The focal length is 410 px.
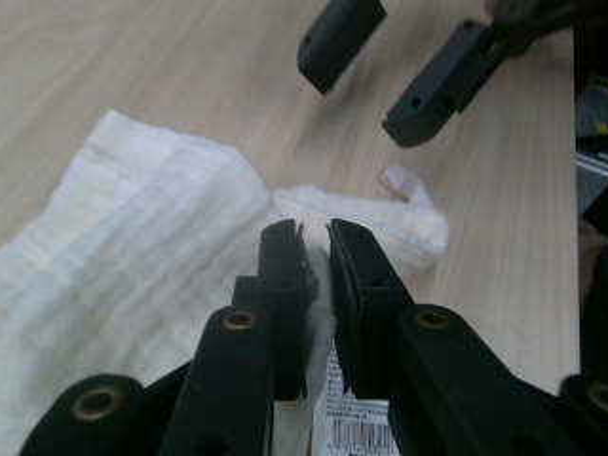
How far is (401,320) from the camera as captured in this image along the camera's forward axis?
6.9 centimetres

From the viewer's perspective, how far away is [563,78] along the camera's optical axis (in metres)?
0.24

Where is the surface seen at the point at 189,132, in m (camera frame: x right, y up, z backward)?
(-0.048, 0.040, -0.169)

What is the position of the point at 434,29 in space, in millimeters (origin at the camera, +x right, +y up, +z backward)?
(75, 115, -243)

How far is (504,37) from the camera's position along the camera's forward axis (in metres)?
0.13

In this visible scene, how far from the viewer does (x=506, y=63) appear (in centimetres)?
23.9

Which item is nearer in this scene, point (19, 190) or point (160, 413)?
point (160, 413)

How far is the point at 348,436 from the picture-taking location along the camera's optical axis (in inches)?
4.94

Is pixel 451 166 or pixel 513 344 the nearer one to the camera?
pixel 513 344

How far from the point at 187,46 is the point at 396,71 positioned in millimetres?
106

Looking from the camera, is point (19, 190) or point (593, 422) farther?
point (19, 190)

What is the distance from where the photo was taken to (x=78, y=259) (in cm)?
8.5

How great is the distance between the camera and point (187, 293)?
0.09 meters

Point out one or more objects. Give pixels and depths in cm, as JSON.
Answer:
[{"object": "counter", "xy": [14, 86], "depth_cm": 16.3}, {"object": "white cloth", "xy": [109, 276], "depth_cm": 8.6}]

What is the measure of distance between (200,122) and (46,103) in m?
0.06

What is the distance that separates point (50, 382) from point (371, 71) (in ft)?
0.64

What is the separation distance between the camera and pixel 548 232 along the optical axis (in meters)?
0.18
